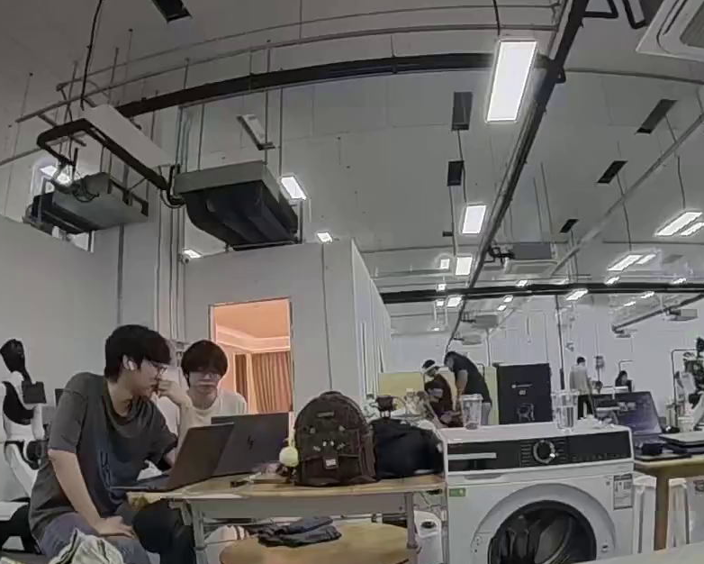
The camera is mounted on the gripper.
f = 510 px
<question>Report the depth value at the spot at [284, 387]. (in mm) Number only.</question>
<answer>6629</answer>
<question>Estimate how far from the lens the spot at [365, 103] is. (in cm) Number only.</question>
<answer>717.6</answer>
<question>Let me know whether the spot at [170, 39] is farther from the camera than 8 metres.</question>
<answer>No.</answer>
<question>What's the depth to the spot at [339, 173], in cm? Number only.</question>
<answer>877.7</answer>
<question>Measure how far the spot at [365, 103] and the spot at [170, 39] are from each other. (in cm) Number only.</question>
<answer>282.0</answer>
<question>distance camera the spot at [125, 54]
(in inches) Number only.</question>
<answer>224.6</answer>
